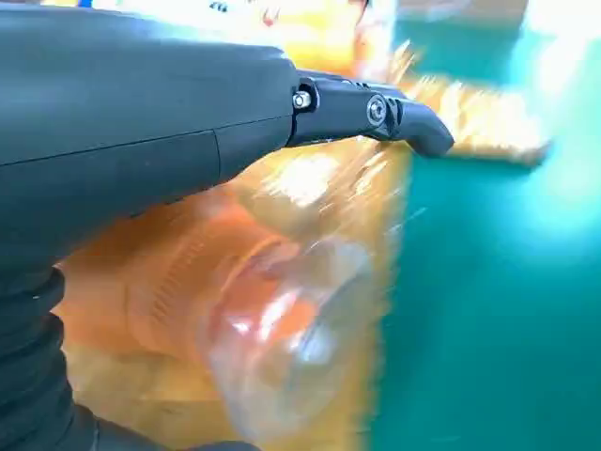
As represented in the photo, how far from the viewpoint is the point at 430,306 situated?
0.615ft

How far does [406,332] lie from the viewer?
0.178 metres

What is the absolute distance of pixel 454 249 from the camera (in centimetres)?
21.6

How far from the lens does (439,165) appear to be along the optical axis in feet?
0.926

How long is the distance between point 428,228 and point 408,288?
5.0cm

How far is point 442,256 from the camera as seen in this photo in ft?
0.697

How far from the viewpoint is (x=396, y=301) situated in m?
0.192

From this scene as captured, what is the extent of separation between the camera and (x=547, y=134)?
12.18 inches

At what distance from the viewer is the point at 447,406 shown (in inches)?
5.91

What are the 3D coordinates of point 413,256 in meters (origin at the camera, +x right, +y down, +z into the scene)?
(0.062, 0.017, 0.214)

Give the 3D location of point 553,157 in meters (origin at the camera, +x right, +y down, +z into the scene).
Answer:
(0.190, -0.051, 0.285)

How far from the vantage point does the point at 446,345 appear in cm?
17.0

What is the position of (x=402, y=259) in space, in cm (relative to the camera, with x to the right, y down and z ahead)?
(5.5, 1.8, 21.2)
